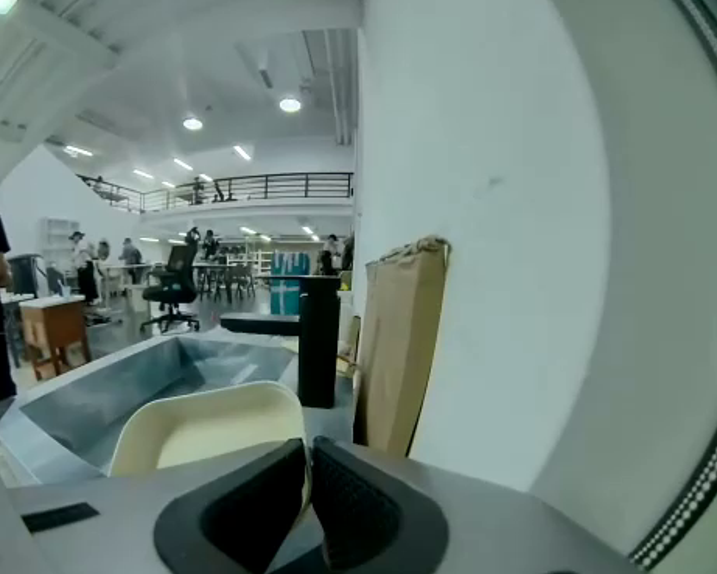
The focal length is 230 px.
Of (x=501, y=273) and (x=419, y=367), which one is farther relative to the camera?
(x=419, y=367)

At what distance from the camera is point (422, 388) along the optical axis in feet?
0.466

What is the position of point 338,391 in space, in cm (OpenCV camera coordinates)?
(-2.7, 15.8, 33.2)

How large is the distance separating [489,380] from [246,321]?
26.4 centimetres

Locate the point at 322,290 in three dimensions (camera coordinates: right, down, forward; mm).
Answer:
(-41, 3, 269)

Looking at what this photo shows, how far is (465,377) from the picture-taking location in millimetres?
99

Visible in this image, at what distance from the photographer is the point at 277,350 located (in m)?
0.492

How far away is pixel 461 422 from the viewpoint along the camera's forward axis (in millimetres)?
94

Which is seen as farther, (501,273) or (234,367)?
(234,367)

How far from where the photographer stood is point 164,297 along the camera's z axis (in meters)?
2.001

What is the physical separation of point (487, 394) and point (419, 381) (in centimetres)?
6.7

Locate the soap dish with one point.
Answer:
[202,423]

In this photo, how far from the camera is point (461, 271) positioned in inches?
4.62

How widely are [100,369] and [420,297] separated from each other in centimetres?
54.5

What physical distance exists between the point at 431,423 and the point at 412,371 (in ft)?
0.112

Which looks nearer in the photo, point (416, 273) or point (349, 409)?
point (416, 273)

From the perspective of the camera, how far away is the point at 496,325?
83 millimetres

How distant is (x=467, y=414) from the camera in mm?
90
